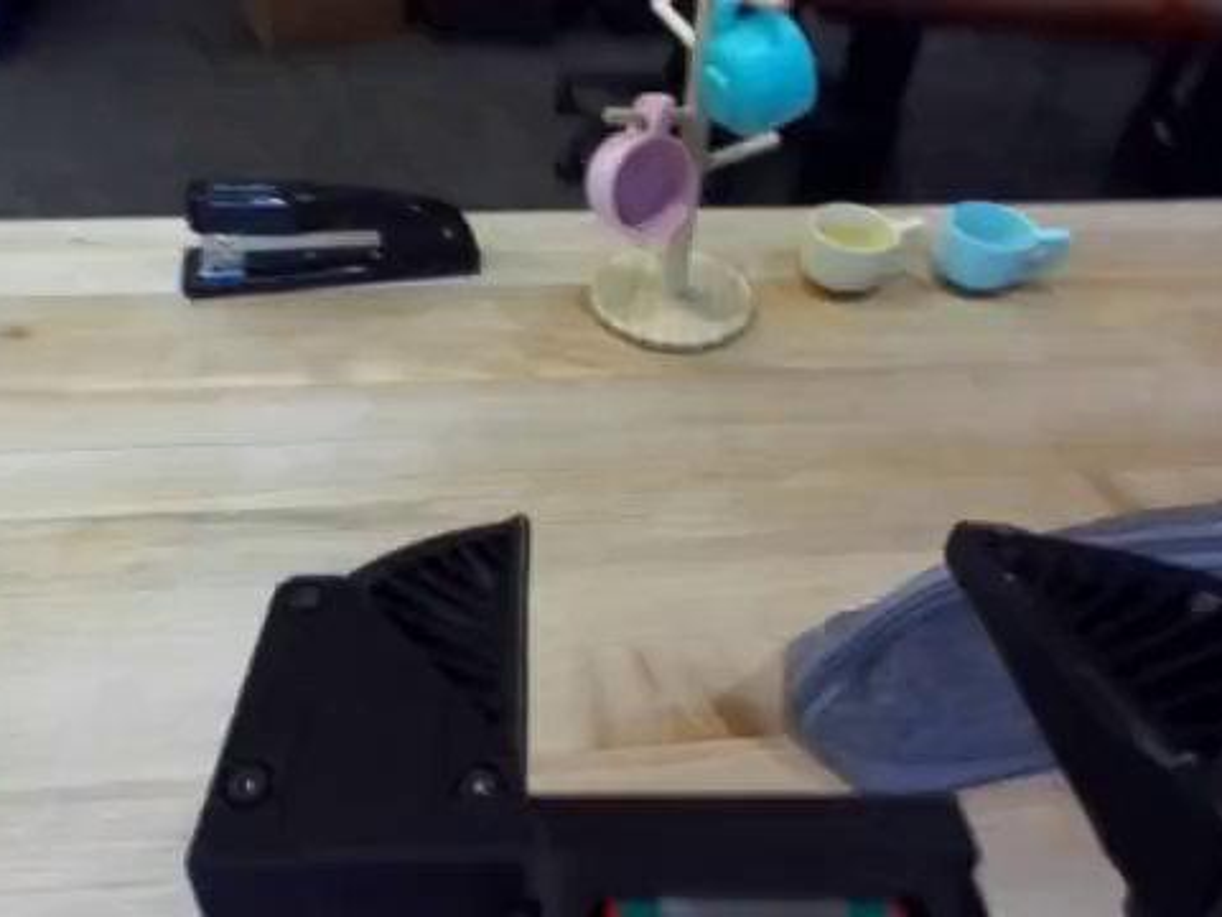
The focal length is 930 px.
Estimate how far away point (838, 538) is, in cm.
45.6
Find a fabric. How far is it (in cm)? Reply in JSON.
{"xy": [910, 717], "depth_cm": 34.4}
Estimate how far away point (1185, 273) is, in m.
0.625
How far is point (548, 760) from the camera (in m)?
0.374
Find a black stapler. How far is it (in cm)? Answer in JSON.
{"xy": [294, 233], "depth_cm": 56.3}
